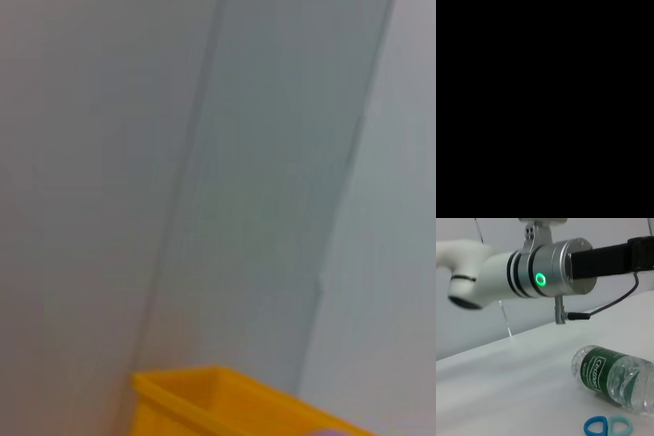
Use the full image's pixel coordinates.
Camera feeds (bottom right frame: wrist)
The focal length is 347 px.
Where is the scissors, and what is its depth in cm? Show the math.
Position in the image: (605, 431)
Endpoints: (584, 432), (632, 430)
Apparent size = sqrt((632 - 584)^2 + (432 - 430)^2) = 48 px
True size: about 5.1 cm
Distance = focal length * true size / apparent size = 347 * 5.1 / 48 = 36.9 cm
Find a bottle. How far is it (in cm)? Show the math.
Position in the image: (634, 381)
Endpoints: (624, 409), (648, 361)
Apparent size = sqrt((648 - 624)^2 + (409 - 361)^2) = 54 px
True size: about 6.4 cm
Distance = focal length * true size / apparent size = 347 * 6.4 / 54 = 41.1 cm
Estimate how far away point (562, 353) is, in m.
0.64
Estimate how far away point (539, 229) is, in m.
0.39
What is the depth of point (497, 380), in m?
0.61
